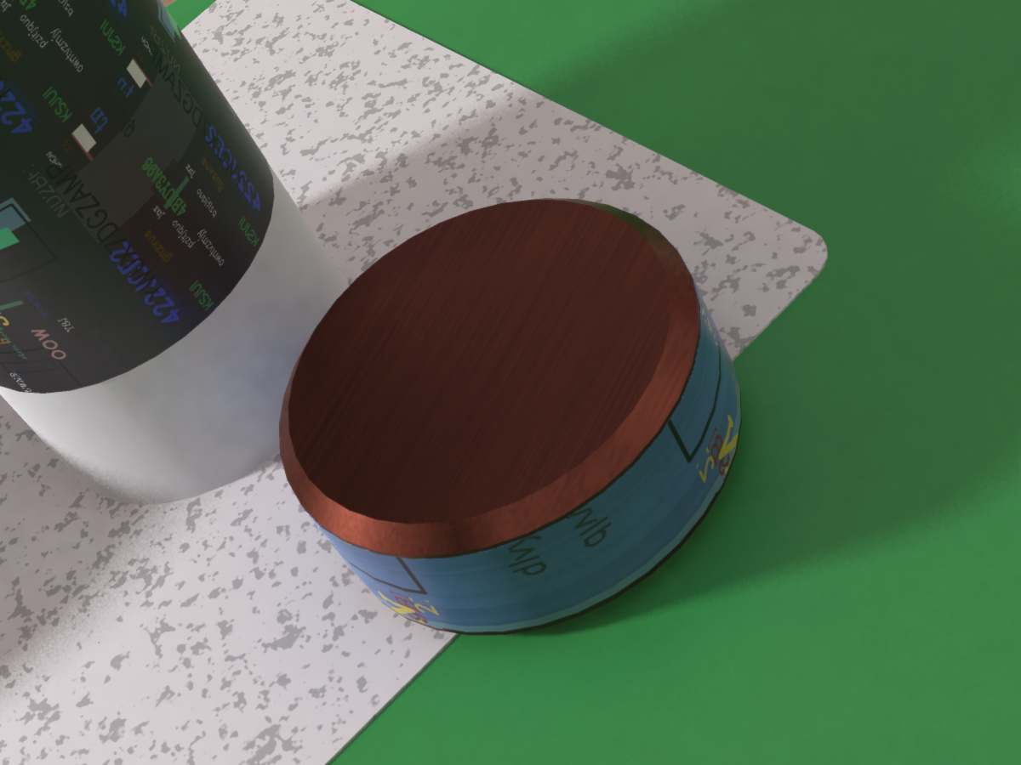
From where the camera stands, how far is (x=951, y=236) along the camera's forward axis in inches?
14.92

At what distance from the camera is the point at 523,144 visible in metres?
0.45

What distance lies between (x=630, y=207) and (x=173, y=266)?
103mm

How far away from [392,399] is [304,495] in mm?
24

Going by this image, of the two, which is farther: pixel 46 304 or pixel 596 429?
pixel 46 304

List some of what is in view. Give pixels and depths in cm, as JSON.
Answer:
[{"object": "can", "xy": [513, 416], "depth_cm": 34.4}]

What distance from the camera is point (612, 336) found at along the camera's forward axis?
1.137 ft

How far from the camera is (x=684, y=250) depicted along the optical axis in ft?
1.33

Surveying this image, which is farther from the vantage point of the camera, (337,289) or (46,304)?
(337,289)

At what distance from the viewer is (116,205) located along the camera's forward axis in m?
0.36

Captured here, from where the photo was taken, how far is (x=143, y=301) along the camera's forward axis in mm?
375

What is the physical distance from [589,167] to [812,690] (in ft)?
0.49

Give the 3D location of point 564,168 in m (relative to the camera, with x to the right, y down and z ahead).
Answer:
(0.012, -0.048, 0.435)

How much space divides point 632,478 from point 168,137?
0.369ft

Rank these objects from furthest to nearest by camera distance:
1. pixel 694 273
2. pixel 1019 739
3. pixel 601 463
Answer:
pixel 694 273 > pixel 601 463 > pixel 1019 739

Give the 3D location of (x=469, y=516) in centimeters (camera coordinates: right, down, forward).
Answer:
(-0.7, 2.3, 33.3)

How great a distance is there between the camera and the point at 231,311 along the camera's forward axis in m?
0.39

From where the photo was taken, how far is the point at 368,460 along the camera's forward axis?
1.150ft
